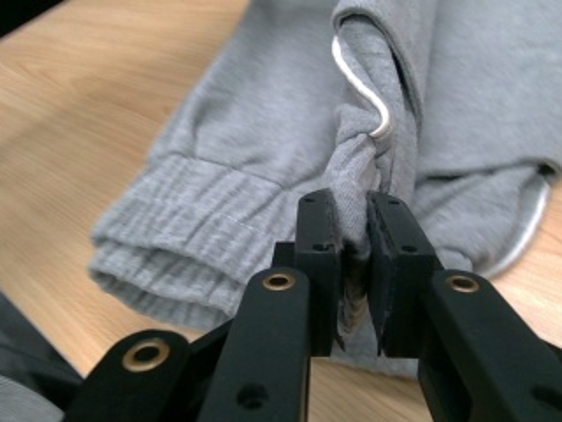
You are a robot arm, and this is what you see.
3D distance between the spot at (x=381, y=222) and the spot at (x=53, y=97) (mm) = 332
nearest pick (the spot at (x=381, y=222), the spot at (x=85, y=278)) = spot at (x=381, y=222)
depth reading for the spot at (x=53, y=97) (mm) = 329
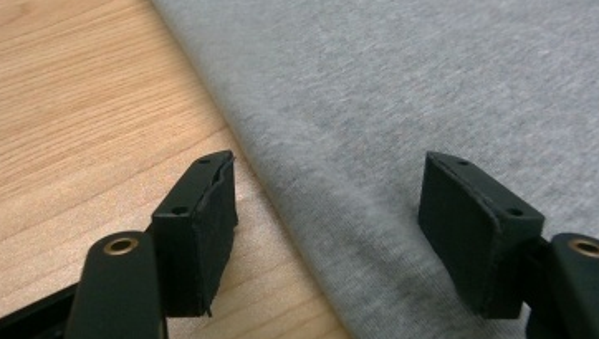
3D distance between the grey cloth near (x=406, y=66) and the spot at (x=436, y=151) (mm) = 41
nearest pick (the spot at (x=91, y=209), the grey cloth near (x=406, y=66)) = spot at (x=91, y=209)
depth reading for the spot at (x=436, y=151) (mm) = 103
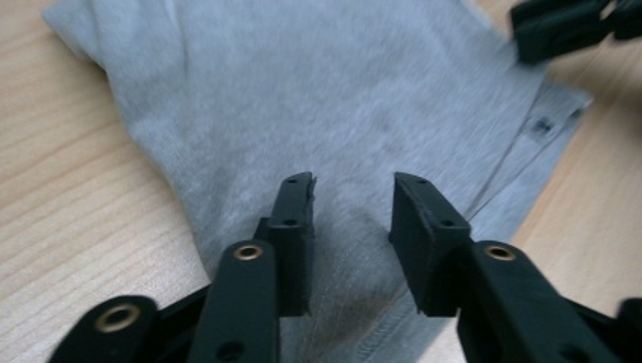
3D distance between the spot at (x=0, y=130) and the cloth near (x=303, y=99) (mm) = 136
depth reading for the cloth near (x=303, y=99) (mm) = 164
